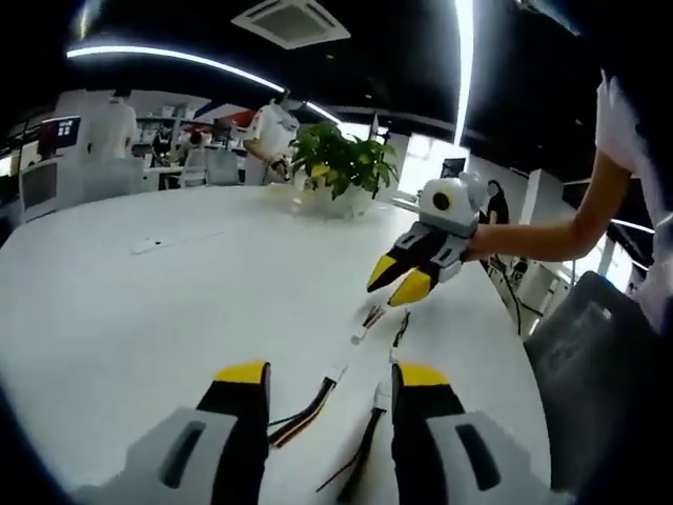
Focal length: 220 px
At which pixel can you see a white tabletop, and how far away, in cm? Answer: column 158, row 305, 16.8 cm
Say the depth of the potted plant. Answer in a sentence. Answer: I'd say 61.9 cm.
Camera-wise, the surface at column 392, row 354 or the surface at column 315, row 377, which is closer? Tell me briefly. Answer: The surface at column 315, row 377.
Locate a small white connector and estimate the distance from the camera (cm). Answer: column 337, row 374, 16.1 cm
